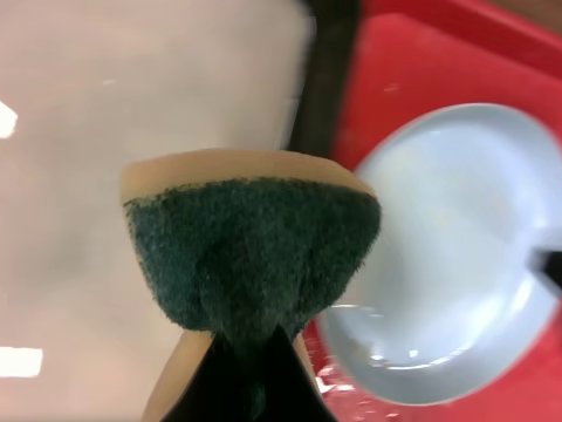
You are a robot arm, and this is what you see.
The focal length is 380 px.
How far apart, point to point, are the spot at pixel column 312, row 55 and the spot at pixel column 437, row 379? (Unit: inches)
~8.8 in
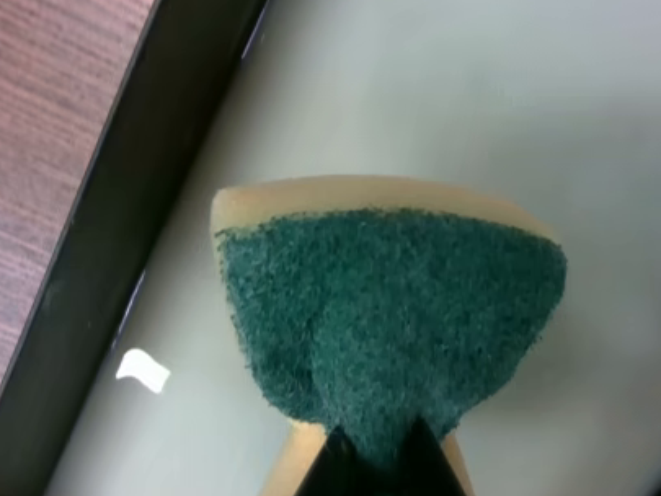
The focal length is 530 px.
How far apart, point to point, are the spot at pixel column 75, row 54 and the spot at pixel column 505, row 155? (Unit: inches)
~4.6 in
